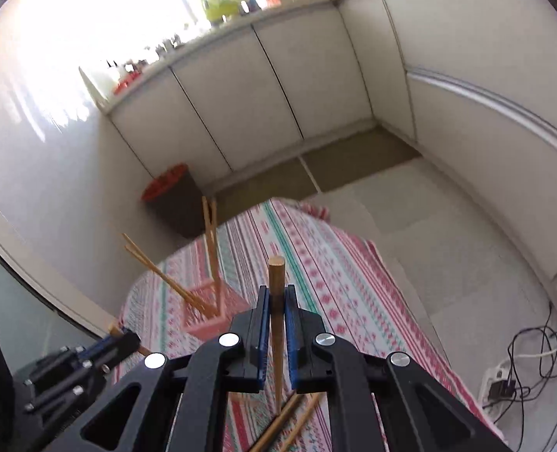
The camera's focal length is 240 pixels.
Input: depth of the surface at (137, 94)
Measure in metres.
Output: 0.863 m, roughly.
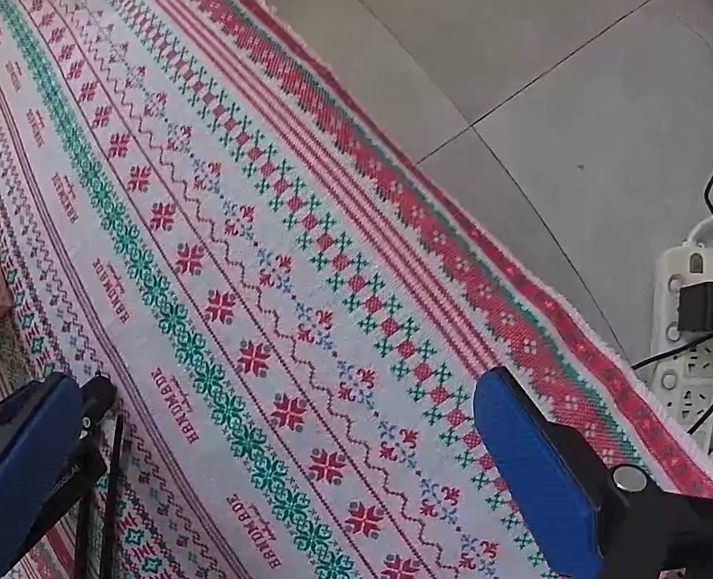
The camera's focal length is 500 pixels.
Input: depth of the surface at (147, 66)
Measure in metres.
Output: 0.252 m, roughly.
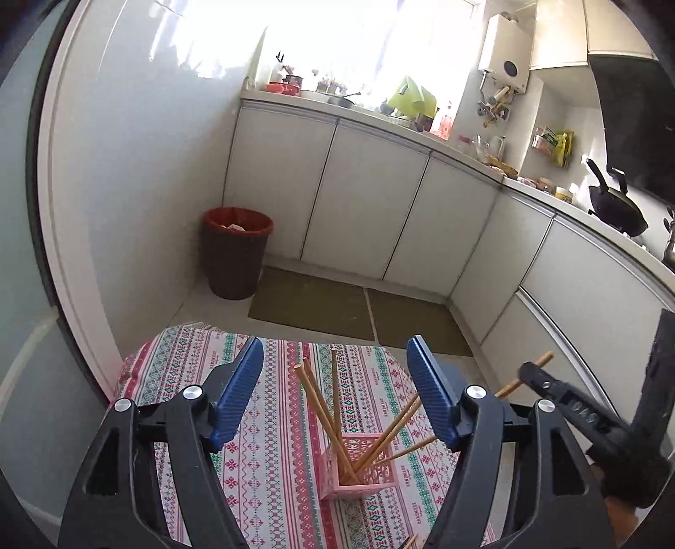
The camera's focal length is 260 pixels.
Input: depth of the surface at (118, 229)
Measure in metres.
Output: 0.394 m, roughly.
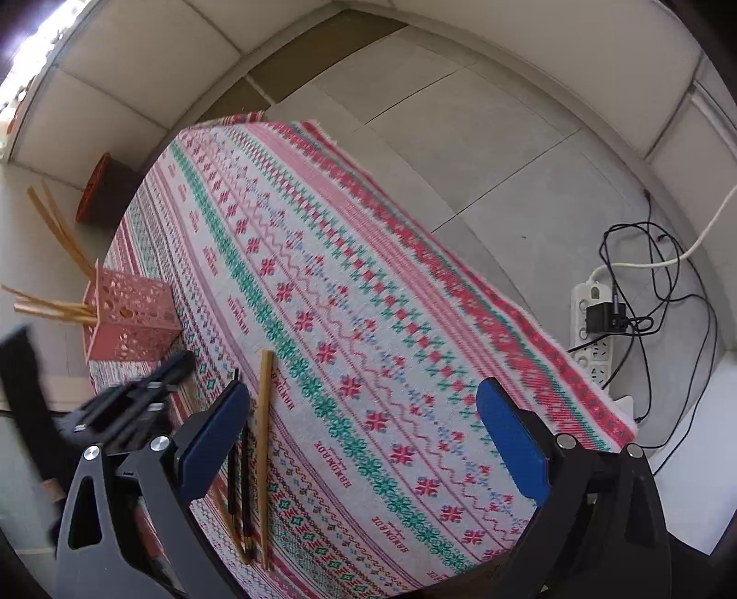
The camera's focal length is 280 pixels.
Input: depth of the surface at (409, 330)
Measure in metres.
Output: 0.176 m, roughly.
